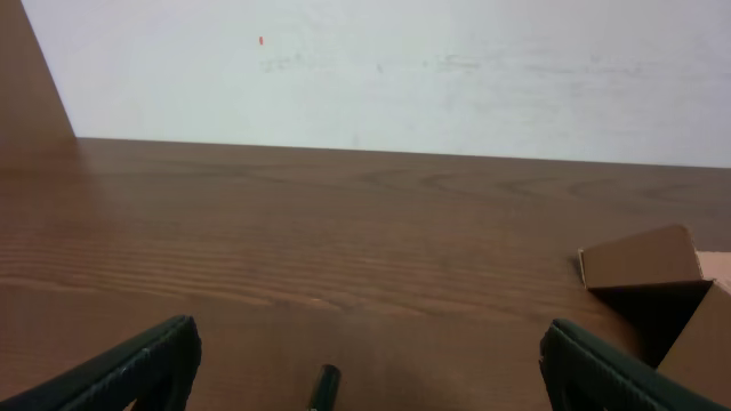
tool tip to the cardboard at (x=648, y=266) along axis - 162 millimeters
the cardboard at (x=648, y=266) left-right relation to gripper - Right
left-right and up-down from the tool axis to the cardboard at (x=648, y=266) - 214 millimeters to the right, 93 millimeters down
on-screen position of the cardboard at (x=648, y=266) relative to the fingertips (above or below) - Above
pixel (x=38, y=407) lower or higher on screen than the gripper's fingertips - Lower
